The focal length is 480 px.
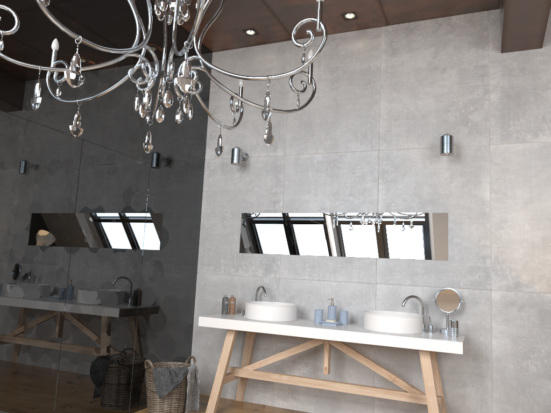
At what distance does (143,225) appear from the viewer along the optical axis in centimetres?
390

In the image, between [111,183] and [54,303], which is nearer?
[54,303]

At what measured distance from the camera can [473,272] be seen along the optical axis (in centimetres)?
367

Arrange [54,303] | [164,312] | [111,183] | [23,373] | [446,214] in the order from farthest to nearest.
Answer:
[164,312]
[446,214]
[111,183]
[54,303]
[23,373]

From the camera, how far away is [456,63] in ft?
12.9

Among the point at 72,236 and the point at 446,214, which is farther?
the point at 446,214

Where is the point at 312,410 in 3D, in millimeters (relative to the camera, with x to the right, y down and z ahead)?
(309, 1707, 3999)

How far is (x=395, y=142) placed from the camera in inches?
159

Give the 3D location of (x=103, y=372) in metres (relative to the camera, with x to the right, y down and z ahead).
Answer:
(-1.25, 1.21, 3.47)

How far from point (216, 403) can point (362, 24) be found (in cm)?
343

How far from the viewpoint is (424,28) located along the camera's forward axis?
409 cm

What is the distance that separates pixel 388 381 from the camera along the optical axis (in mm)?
3798

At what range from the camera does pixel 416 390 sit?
3.45 metres

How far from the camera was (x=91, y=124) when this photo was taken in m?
3.38

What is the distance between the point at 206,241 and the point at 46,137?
195cm

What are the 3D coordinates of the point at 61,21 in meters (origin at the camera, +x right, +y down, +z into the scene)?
(-1.41, -1.22, 3.14)

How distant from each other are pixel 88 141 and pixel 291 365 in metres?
2.46

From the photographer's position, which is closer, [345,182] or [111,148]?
[111,148]

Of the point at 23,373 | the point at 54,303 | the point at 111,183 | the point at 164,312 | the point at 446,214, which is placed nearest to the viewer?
the point at 23,373

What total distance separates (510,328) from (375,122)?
76.4 inches

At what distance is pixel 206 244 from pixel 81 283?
151cm

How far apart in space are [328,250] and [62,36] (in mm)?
2588

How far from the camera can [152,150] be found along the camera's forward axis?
4.01 metres
